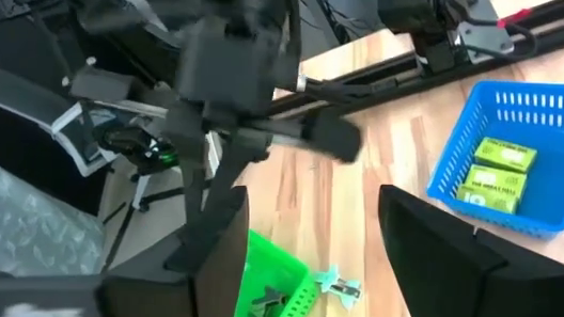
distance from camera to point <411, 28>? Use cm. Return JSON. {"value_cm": 40.6}
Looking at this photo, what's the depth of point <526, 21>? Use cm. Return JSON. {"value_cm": 44.0}
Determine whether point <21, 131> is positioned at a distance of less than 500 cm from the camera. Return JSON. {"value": true}
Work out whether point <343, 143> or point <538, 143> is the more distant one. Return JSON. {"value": "point <538, 143>"}
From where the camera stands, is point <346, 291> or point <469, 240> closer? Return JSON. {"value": "point <469, 240>"}
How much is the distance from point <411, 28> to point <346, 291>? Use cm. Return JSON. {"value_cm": 31.4}
